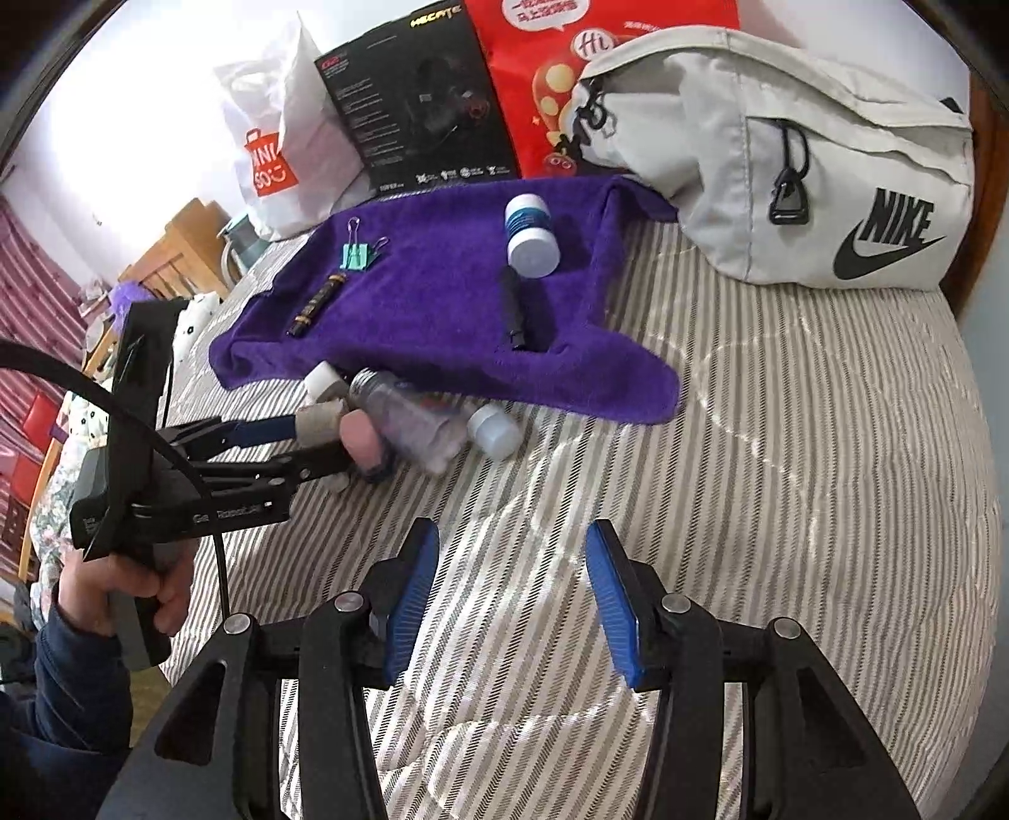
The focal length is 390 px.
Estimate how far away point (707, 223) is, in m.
0.21
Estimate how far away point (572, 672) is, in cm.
14.8
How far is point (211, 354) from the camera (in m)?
0.29
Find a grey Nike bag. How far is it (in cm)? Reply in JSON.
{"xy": [741, 161], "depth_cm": 15.5}
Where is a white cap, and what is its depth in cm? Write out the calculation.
Position in the image: (492, 428)
Edge pixels: (474, 412), (514, 452)
Apparent span = √((514 − 474)² + (452 − 412)²) = 57 px
Physical span ≈ 3.0 cm
Distance from the camera = focal length × physical span ÷ apparent span = 390 × 3.0 ÷ 57 = 20.5 cm
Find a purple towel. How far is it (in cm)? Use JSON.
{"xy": [422, 314], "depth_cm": 28.1}
